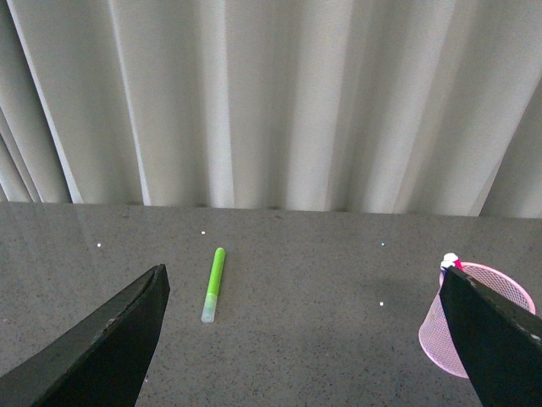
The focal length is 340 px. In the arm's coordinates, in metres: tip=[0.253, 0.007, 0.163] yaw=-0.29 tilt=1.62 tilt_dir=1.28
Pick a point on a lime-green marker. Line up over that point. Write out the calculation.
Lime-green marker: at (213, 284)
Going straight down, the gripper lands: below the image
Error right in the image ~ -0.081 m
Error up in the image ~ 0.291 m
Image right, in the arm's axes = (cos(yaw), sin(yaw)) = (cos(-0.29), sin(-0.29)) = (0.958, -0.286)
Image up, in the arm's axes = (-sin(yaw), cos(yaw)) = (0.286, 0.958)
Move = error right * image right + error up * image up = -0.081 * (0.958, -0.286) + 0.291 * (0.286, 0.958) = (0.006, 0.302) m
Target = tip + move = (0.253, 0.007) + (0.006, 0.302) = (0.259, 0.309) m
Length of the move = sqrt(0.006**2 + 0.302**2) = 0.302 m
Lined up before moving (within 0.02 m)? 0.302 >= 0.02, so no
